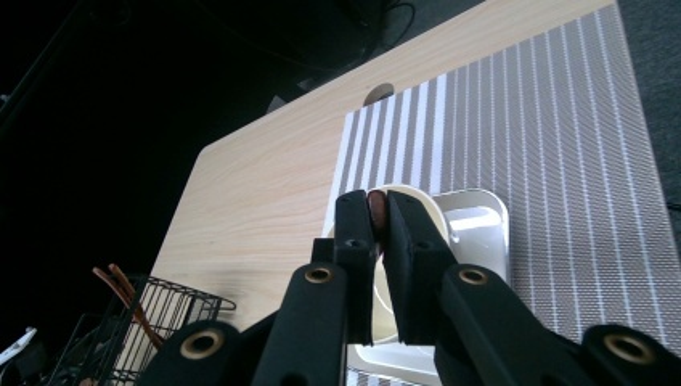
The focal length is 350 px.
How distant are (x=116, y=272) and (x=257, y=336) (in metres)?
0.382

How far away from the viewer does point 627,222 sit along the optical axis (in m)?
0.223

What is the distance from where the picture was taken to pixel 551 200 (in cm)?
26.0

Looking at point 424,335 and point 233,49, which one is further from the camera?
point 233,49

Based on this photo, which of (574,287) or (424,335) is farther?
(574,287)

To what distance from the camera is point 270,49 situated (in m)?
1.619

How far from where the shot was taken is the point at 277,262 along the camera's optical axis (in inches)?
17.78

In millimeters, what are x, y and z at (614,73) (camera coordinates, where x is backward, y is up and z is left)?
(-270, 93, -214)

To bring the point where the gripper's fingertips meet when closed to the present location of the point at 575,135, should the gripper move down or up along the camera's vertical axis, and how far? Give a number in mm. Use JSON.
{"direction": "up", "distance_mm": 51}

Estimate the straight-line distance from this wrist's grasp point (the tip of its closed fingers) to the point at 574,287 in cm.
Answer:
19.3

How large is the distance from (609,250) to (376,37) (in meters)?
1.685

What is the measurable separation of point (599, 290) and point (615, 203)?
6.0 cm

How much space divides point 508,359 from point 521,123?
0.303 m

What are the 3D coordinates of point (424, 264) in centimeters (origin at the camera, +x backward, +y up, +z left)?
(-7.4, -1.5, -1.8)

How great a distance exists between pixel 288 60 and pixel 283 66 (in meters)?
0.040

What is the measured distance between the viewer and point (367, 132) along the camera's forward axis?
0.445 metres

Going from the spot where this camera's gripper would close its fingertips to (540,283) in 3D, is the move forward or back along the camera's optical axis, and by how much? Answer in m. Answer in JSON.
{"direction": "forward", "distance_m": 0.128}

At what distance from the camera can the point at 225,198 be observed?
640mm

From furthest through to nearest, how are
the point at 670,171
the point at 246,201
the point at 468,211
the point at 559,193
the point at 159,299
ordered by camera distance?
1. the point at 670,171
2. the point at 159,299
3. the point at 246,201
4. the point at 468,211
5. the point at 559,193

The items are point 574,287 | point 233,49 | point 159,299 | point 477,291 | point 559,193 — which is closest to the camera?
point 477,291

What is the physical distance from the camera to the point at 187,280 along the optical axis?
601mm

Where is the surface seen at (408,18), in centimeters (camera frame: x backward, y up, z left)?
(-162.1, 81.2, -32.1)

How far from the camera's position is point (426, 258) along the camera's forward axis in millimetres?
74

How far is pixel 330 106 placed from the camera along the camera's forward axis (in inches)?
21.08

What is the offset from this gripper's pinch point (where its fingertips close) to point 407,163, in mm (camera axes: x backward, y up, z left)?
(-263, 38, -63)

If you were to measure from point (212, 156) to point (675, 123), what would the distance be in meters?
1.050

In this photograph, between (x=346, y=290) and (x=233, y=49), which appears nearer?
(x=346, y=290)
